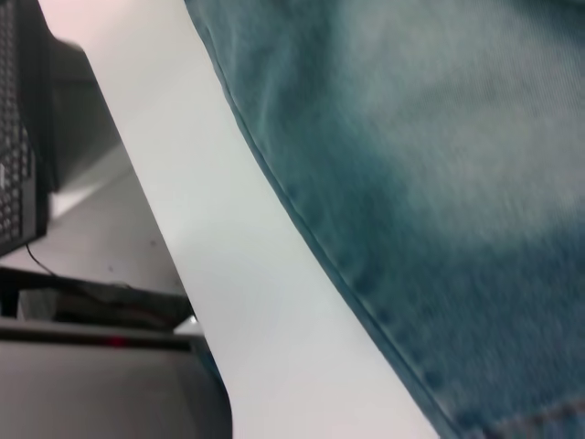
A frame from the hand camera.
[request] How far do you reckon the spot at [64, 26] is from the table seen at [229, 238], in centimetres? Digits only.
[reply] 27.3
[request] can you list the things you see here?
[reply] blue denim, white table, black keyboard, thin dark cable
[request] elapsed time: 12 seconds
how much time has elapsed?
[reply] 12 seconds have elapsed.
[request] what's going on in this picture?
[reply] a piece of faded blue denim is lying on a white tabletop, with part of a black keyboard off to the left and a grey floor below.
